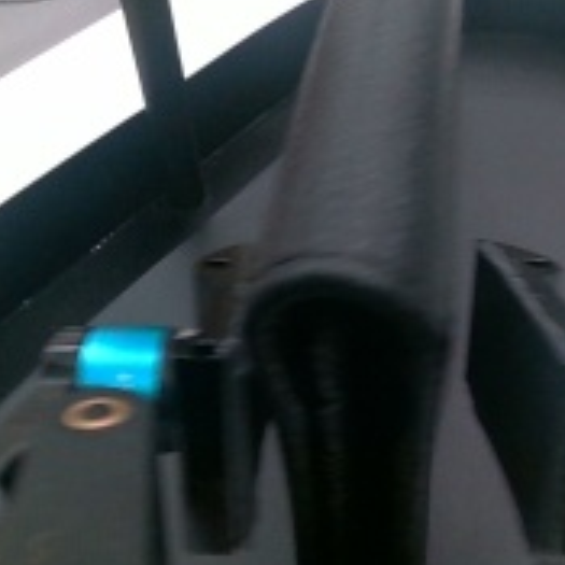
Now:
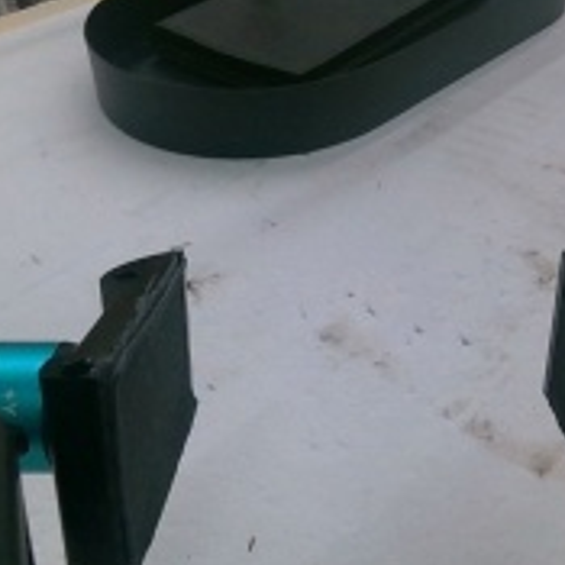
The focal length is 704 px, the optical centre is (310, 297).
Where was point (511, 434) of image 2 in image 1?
out of view
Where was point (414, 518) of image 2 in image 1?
out of view
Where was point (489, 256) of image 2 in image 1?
out of view
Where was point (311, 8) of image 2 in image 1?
hidden
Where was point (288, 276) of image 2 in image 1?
out of view
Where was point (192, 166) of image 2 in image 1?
out of view
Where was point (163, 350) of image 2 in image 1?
on the gripper
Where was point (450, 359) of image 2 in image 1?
out of view
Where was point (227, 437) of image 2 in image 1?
out of view
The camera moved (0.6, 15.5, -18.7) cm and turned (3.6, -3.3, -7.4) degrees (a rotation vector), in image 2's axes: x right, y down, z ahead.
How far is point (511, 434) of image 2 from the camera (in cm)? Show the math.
Match in image 1: out of view, so can't triangulate
Depth ≈ 18.3 cm
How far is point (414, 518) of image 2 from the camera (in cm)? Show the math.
Match in image 1: out of view, so can't triangulate
Depth ≈ 16.6 cm
